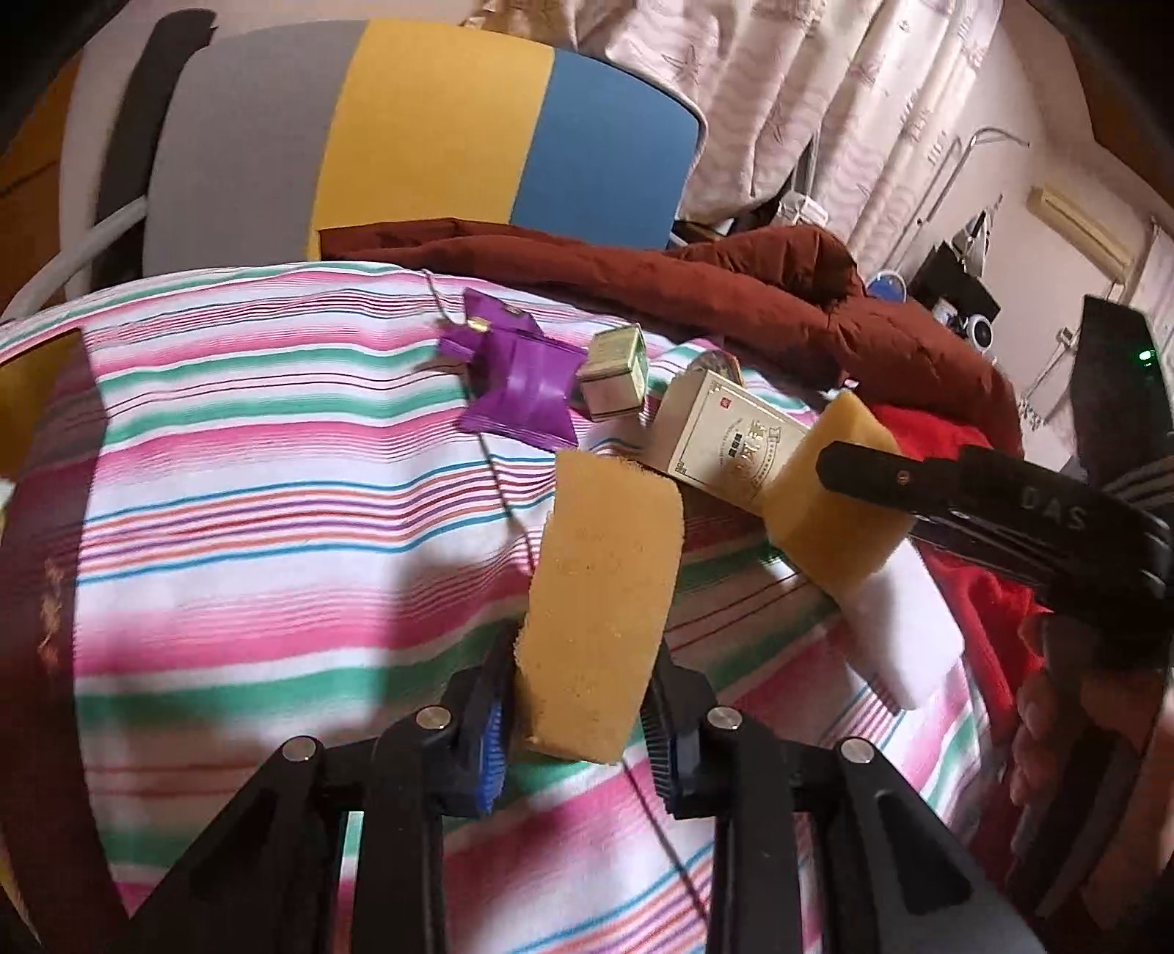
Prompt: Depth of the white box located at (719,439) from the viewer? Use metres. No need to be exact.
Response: 0.19 m

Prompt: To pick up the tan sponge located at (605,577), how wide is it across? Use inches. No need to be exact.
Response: 1 in

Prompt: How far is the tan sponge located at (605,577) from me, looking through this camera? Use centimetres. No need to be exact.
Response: 9 cm

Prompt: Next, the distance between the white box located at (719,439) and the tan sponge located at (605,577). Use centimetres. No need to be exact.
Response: 12 cm

